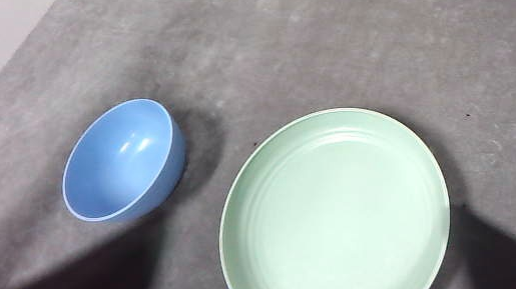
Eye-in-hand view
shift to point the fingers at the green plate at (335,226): Right by 0.020 m / down by 0.158 m.
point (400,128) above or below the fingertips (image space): Above.
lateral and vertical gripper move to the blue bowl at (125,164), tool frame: Left by 0.207 m / down by 0.166 m.
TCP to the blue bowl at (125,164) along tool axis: 0.349 m.
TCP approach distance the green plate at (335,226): 0.219 m.
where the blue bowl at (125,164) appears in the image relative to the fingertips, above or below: Above.
